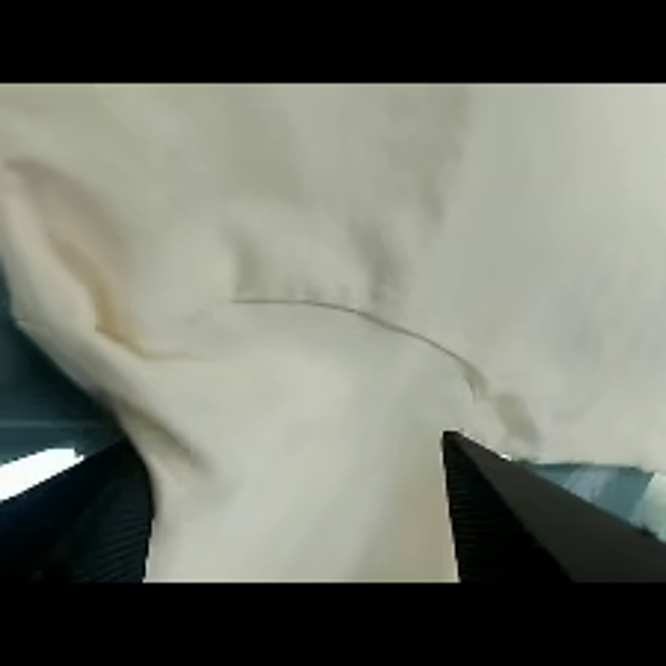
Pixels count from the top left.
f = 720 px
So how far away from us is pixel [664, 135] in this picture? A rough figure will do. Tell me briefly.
0.30 m, roughly.
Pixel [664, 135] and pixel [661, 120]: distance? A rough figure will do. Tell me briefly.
About 0.01 m, straight-line.
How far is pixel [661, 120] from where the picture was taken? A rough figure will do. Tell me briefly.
That's 0.30 m.
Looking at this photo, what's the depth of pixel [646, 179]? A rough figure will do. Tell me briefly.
0.31 m from the camera.
